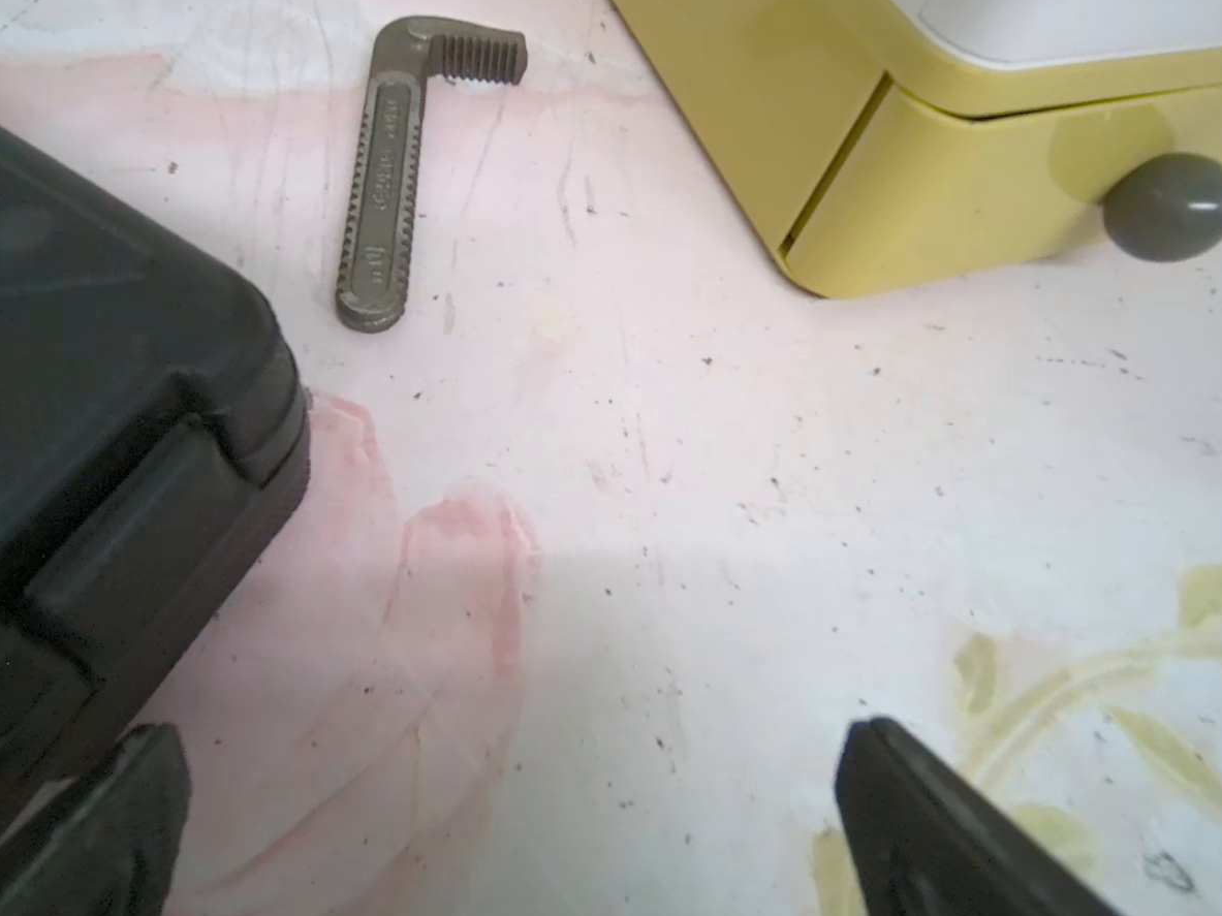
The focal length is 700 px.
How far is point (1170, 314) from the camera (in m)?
0.229
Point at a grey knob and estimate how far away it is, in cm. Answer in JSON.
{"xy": [1170, 206], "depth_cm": 18.6}
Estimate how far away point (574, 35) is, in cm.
26.9
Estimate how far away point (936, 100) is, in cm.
15.3
